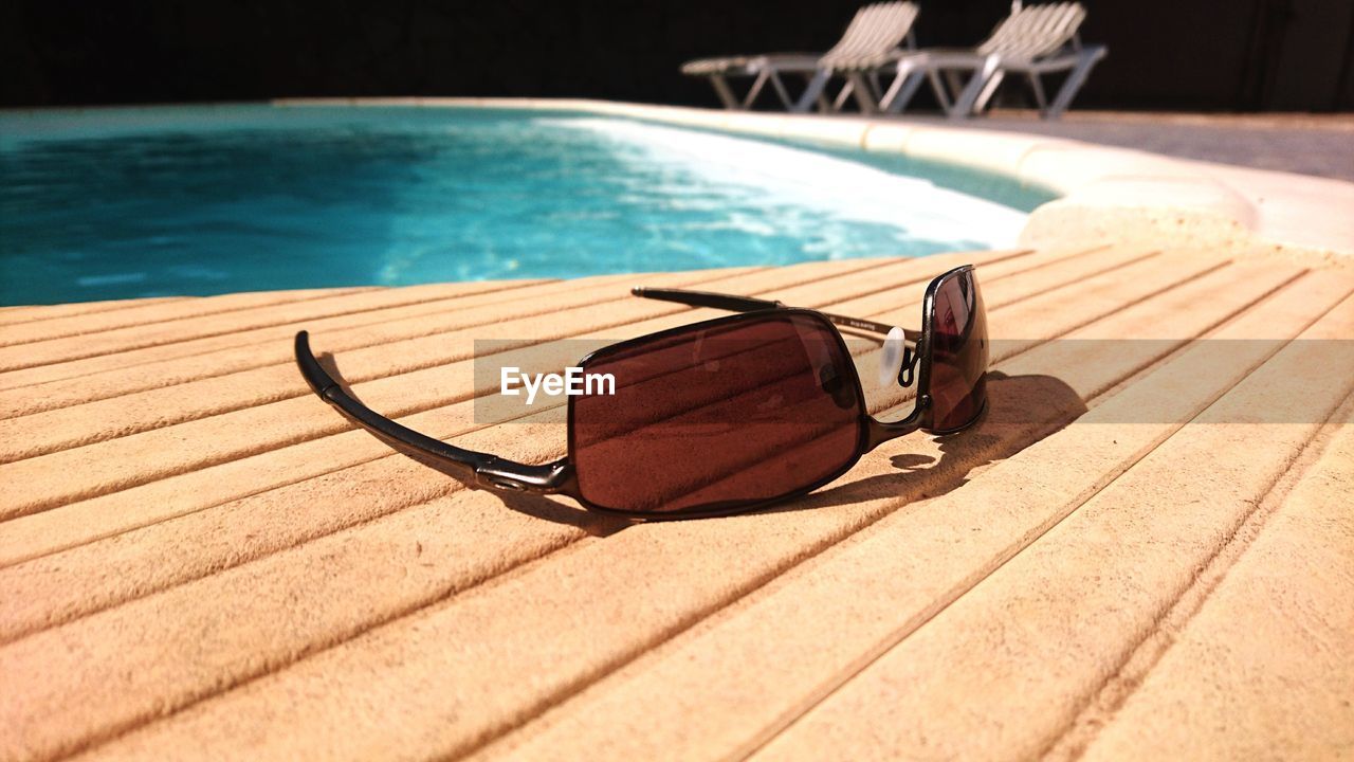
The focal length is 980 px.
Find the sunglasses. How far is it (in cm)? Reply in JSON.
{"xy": [729, 405], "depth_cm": 24.4}
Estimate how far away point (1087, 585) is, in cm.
20.4
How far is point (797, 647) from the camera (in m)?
0.187
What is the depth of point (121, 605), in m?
0.200
